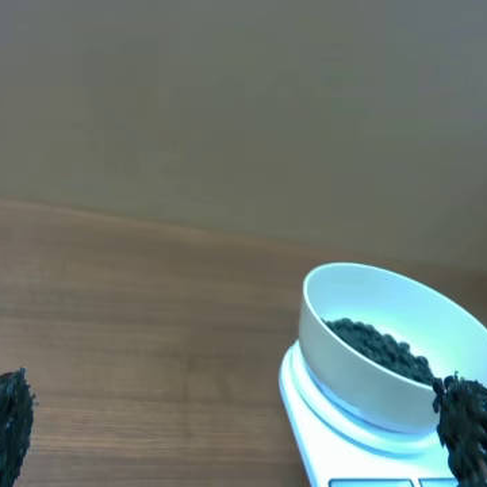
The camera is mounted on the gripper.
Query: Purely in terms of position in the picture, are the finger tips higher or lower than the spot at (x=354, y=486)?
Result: higher
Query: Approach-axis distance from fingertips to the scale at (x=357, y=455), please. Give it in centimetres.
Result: approximately 14.9 cm
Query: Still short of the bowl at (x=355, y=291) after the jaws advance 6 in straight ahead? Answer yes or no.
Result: yes
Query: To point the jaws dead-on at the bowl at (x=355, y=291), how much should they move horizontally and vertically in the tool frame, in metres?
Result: 0.105 m right; 0.157 m down
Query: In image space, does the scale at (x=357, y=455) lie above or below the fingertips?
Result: below
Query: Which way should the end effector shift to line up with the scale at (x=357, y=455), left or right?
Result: right
